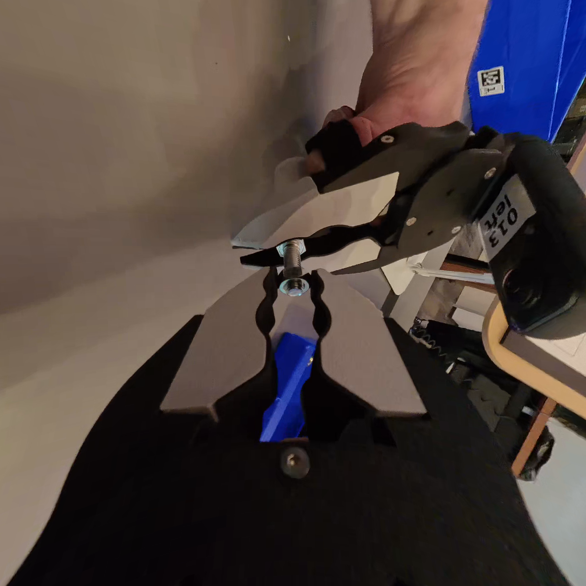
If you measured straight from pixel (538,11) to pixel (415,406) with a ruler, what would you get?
0.438 meters
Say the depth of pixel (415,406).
0.064 meters
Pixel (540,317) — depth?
0.105 meters
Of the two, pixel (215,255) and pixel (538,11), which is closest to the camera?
pixel (215,255)
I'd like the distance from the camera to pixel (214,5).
0.148 meters
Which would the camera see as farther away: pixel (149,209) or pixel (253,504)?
pixel (149,209)
